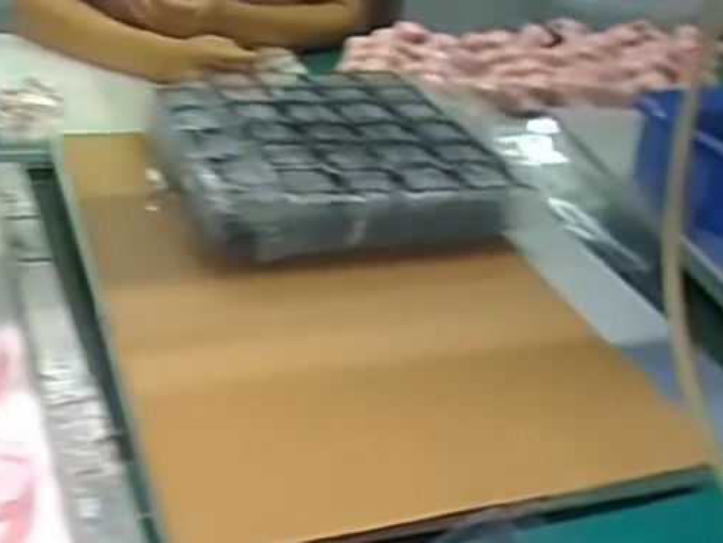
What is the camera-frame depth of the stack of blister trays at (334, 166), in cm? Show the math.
Edge pixels: (168, 177), (488, 146)
True size across the view: about 27.4 cm
Size in the image = sqrt((488 - 168)^2 + (177 - 146)^2) = 321 px
Focal length: about 940 px
Depth = focal length * true size / size in the image = 940 * 27.4 / 321 = 80.2 cm
